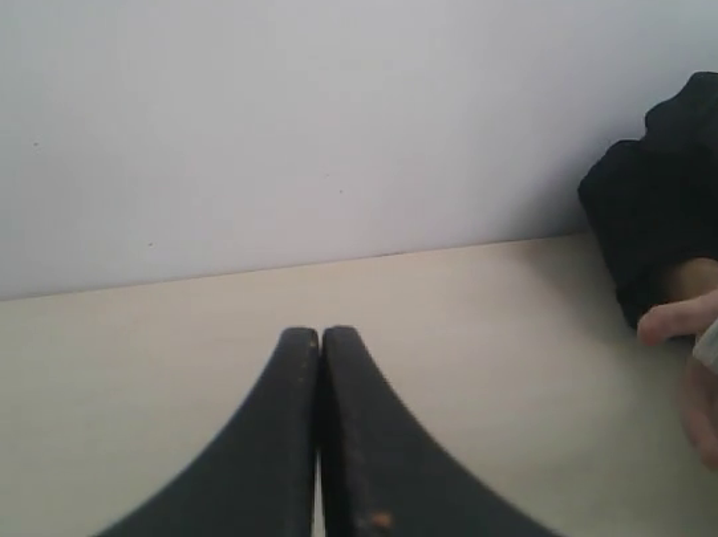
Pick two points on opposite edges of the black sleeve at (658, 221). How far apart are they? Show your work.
Real size ≈ 9.7 cm
Endpoints: (599, 244), (704, 204)
Size in the image = √((704 − 599)² + (244 − 204)²) = 112 px
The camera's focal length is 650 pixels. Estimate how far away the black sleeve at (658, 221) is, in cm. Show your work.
Depth = focal length × real size ÷ size in the image = 650 × 9.7 ÷ 112 = 56.3 cm
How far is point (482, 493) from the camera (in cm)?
6.9
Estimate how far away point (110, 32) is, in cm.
61.8
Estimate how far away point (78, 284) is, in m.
0.705
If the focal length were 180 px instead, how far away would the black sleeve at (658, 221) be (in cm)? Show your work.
Depth = focal length × real size ÷ size in the image = 180 × 9.7 ÷ 112 = 15.6 cm
